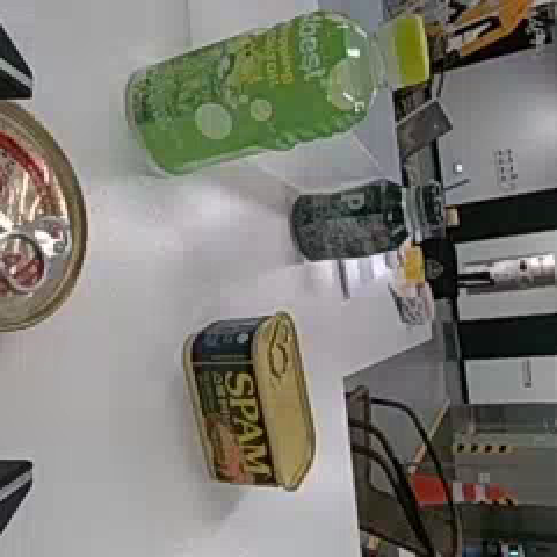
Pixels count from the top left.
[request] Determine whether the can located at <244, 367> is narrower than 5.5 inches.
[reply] Yes.
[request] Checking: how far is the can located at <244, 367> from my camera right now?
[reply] 27.4 centimeters.
